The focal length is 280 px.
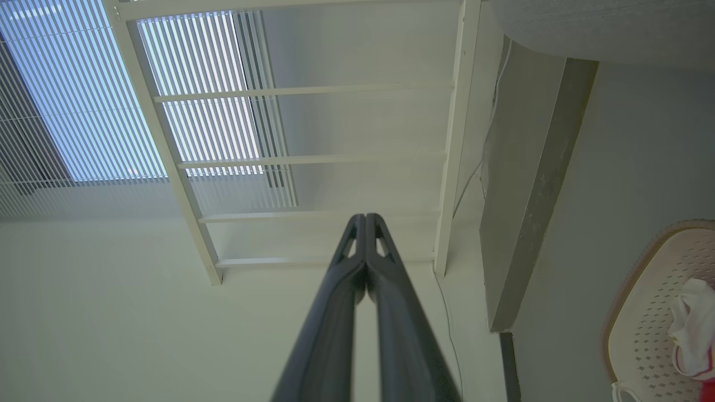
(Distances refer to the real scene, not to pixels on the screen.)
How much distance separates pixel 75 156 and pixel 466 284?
5.541 feet

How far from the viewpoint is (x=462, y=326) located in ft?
3.161

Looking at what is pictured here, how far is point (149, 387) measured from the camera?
933 mm

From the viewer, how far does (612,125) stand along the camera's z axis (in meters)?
0.526

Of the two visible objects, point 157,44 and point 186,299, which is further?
point 186,299

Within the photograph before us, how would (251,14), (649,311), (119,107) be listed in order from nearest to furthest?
1. (649,311)
2. (251,14)
3. (119,107)

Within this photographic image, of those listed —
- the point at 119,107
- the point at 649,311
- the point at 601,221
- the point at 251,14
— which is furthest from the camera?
the point at 119,107

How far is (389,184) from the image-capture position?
1087 millimetres

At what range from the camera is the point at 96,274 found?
3.561 ft

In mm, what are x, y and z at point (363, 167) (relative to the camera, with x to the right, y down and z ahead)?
(27, -126, 1065)

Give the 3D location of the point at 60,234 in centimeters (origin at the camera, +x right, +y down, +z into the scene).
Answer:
(-131.6, 15.1, 114.8)

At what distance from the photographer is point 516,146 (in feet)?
2.494

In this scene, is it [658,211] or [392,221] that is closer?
[658,211]

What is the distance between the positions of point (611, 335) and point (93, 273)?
5.362 feet

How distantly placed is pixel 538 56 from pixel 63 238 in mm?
1874

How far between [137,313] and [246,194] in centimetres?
61.9

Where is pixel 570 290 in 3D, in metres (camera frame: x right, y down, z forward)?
(0.535, 0.225, 0.664)

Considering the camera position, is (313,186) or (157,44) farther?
(313,186)

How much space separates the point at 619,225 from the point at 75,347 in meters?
1.756

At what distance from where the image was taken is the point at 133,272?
3.548 feet

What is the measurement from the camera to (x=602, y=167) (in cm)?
55.7

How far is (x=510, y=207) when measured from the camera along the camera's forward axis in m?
0.802

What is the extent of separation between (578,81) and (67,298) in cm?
185.1
